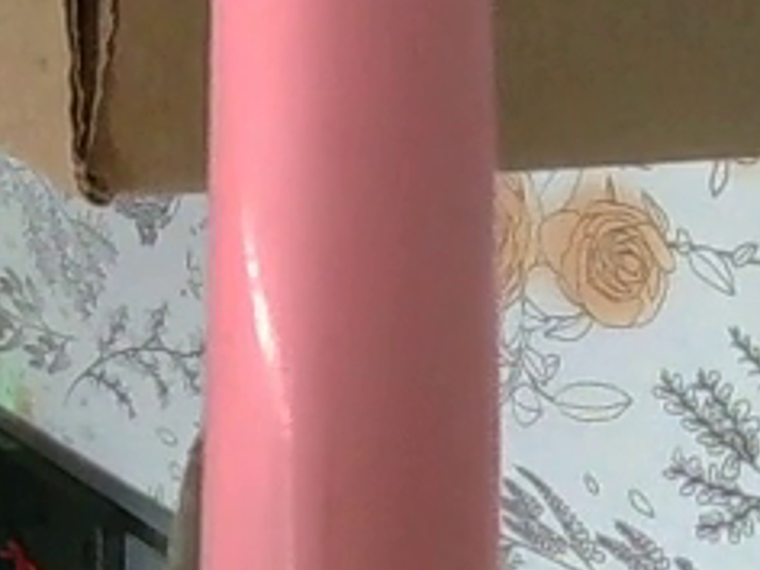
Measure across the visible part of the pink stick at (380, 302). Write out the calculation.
Physical size ≈ 1.3 cm
Edge pixels: (210, 302), (494, 302)
Size in the image = 494 - 210 = 284 px
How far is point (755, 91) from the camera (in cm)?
15.1
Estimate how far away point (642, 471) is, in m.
0.261
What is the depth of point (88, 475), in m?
0.460
